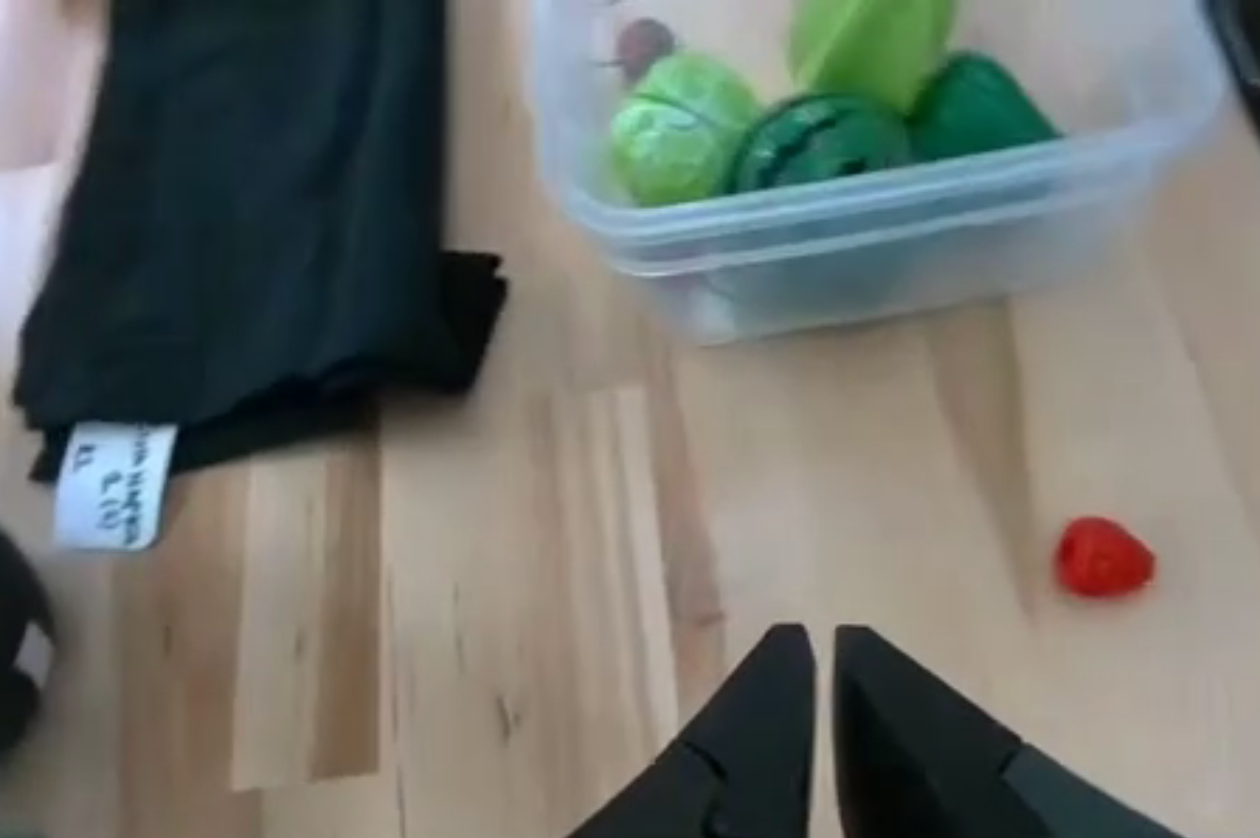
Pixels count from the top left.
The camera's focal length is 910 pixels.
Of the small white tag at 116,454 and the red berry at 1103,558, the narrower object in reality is the red berry.
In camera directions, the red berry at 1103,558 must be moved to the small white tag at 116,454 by 31 cm to the left, 3 cm up and 4 cm forward.
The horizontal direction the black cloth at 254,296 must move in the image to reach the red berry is right.
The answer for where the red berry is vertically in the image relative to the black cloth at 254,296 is down.
